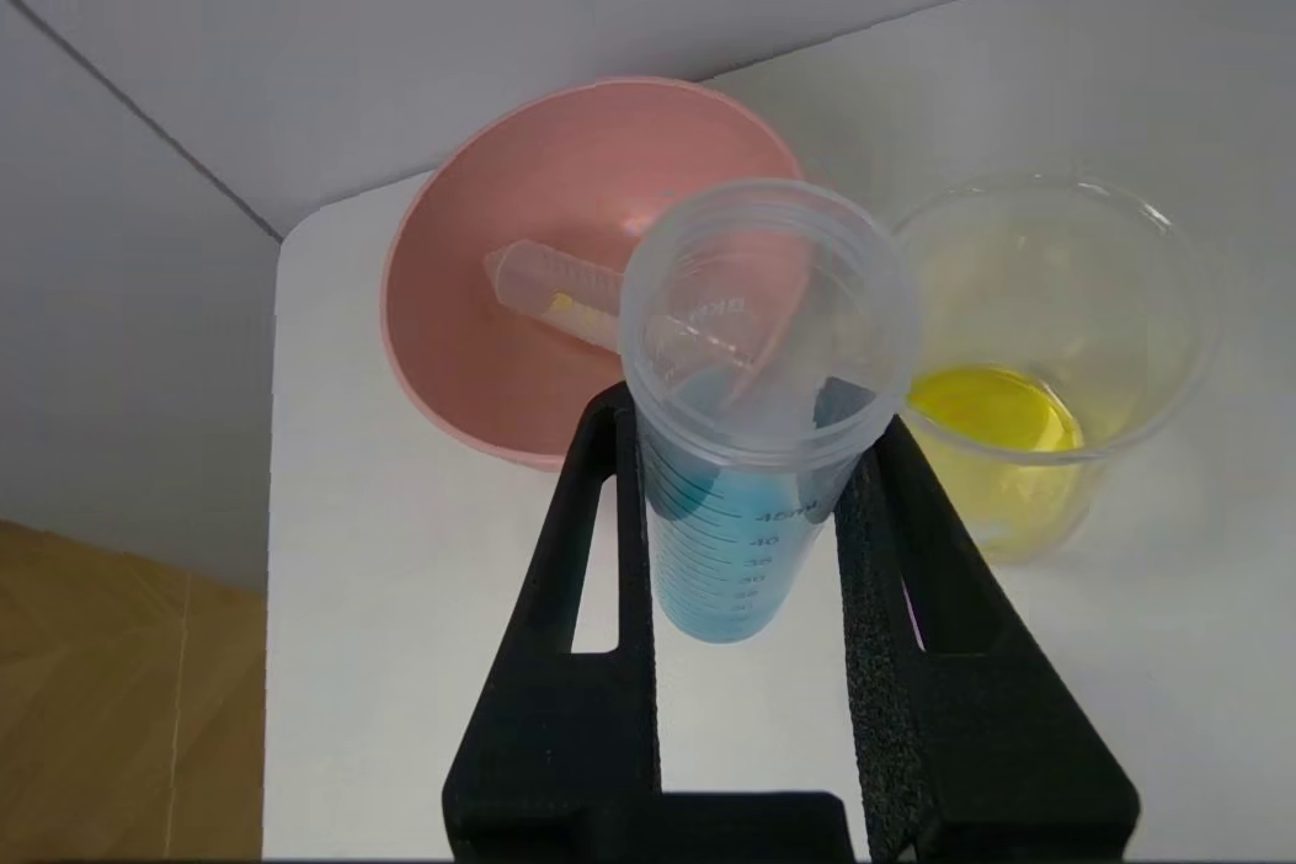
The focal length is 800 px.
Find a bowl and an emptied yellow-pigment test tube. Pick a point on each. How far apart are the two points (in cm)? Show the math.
Bowl: pixel (479, 308), depth ≈ 31.2 cm
Emptied yellow-pigment test tube: pixel (558, 296), depth ≈ 29.8 cm
Gap in the image plane ≈ 3.3 cm
Depth gap = 31.2 − 29.8 = 1.4 cm
Straight-line distance = √(gap in the image plane² + depth gap²) = √(3.3² + 1.4²) = 3.6 cm
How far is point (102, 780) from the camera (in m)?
1.137
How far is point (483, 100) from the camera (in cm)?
36.6
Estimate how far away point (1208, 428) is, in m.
0.273
